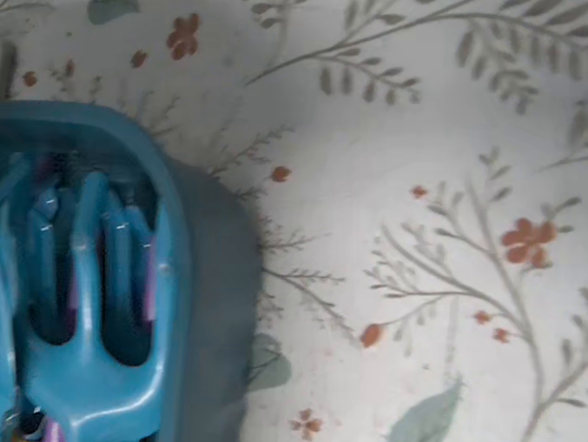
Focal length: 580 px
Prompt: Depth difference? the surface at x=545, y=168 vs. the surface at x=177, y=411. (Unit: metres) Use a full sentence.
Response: Compared with the surface at x=177, y=411, the surface at x=545, y=168 is farther from the lens by 0.03 m.

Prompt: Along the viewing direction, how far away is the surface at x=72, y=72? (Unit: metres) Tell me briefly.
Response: The surface at x=72, y=72 is at a depth of 0.27 m.

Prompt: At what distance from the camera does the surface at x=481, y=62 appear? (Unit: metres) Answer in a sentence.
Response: The distance from the camera to the surface at x=481, y=62 comes out to 0.20 m.

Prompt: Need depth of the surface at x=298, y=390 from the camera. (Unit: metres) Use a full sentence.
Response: The photo places the surface at x=298, y=390 at a depth of 0.21 m.

